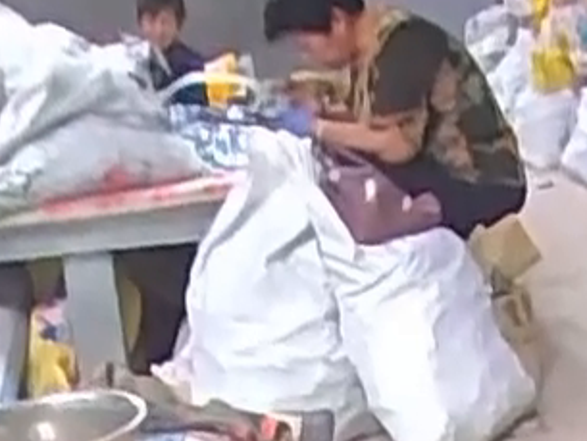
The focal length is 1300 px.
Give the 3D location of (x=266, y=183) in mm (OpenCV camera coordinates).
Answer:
(-53, -73, 2613)

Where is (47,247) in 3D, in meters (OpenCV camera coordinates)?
(-0.478, 0.053, 2.575)

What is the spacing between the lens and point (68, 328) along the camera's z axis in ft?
7.911

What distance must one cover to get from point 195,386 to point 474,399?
1.860 feet

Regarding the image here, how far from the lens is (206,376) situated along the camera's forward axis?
8.334 feet

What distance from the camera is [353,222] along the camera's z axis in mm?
2426

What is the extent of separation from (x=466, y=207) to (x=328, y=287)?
2.007ft

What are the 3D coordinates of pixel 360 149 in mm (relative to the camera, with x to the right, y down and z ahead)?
(147, -156, 2839)

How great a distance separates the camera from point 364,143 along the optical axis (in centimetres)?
284.5

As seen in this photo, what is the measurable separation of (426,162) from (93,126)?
73.4cm

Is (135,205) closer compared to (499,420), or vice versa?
(499,420)

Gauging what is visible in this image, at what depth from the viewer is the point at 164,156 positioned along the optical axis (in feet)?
9.586

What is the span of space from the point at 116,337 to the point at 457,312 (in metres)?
0.637

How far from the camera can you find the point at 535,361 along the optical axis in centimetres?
263.0

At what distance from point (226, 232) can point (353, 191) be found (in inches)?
12.65

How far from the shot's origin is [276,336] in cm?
240.9

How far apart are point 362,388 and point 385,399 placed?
51mm

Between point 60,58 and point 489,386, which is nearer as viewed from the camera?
point 489,386

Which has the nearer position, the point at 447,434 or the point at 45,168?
the point at 447,434

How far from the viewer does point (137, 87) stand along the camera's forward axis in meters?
2.918

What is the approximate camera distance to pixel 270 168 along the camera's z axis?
8.575 ft
